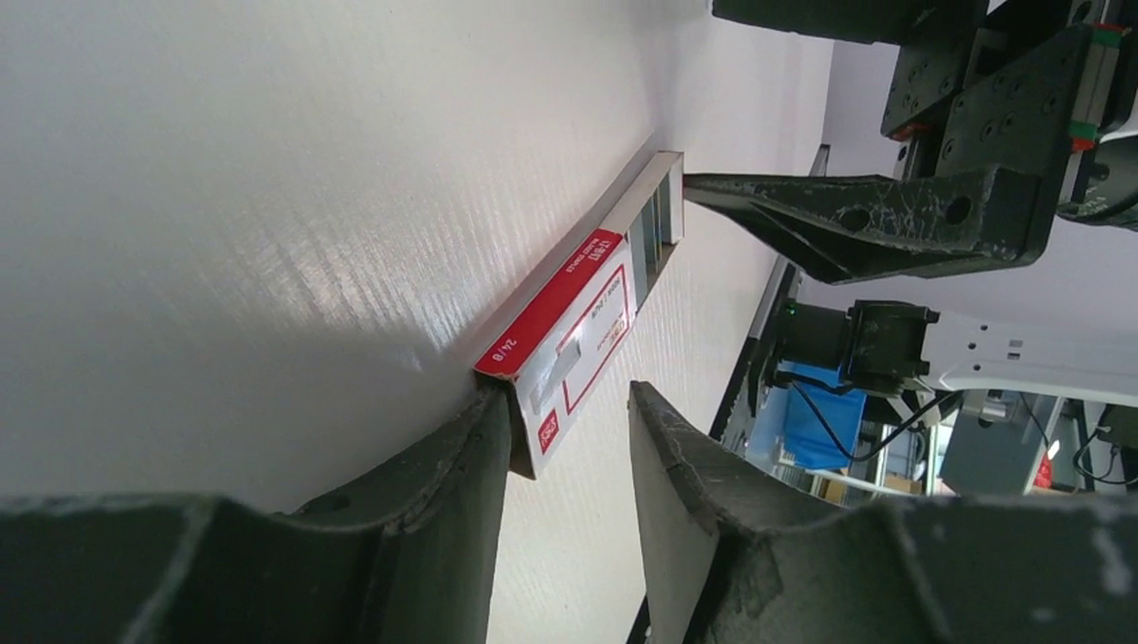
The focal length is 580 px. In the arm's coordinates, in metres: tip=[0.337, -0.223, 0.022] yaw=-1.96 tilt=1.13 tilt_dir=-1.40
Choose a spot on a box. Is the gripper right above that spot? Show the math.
Box: at (550, 354)
Spot straight below the gripper: (542, 388)
Gap right in the picture ≈ 0.004 m
Gap up in the picture ≈ 0.008 m
Picture right, in the arm's axes = (cos(yaw), sin(yaw)) = (cos(-1.96), sin(-1.96)) = (-0.379, -0.925)
Picture up, in the arm's axes = (-sin(yaw), cos(yaw)) = (0.925, -0.379)
Move = gap right × picture right + gap up × picture up = 0.004 × (-0.379, -0.925) + 0.008 × (0.925, -0.379) = (0.006, -0.007) m
Goal = tip + move = (0.337, -0.223) + (0.006, -0.007) = (0.343, -0.230) m
Distance to move = √(0.006² + (-0.007)²) = 0.009 m
Lined up (within 0.02 m)? 0.009 < 0.02, so yes
